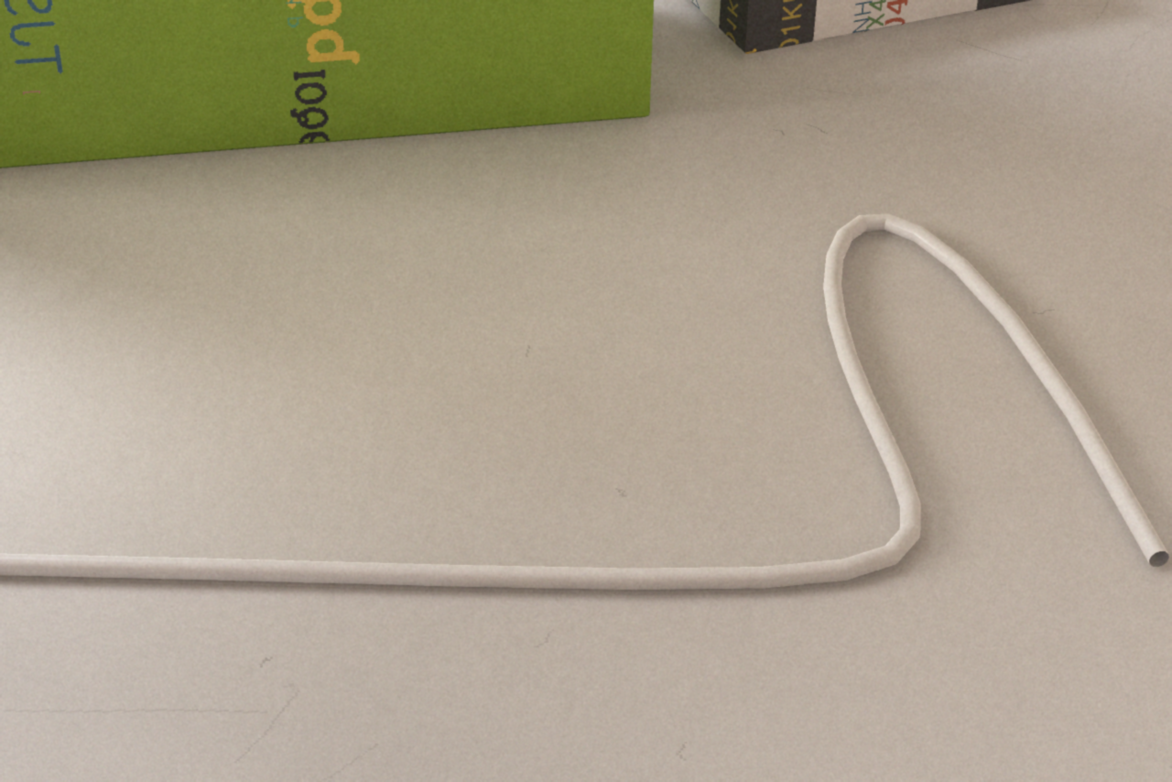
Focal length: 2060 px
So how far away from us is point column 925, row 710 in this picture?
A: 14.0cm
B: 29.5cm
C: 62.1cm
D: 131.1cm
B
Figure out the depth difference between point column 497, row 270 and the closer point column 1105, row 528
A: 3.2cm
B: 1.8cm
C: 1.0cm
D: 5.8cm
D
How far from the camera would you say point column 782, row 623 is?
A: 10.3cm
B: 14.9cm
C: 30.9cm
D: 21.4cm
C
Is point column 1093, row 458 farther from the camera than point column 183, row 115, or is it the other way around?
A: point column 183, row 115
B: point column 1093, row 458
A
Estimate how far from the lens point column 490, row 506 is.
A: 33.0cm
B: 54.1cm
A
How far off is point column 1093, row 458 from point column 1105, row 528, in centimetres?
1.6cm
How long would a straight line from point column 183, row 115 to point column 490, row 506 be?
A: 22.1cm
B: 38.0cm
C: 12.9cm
C
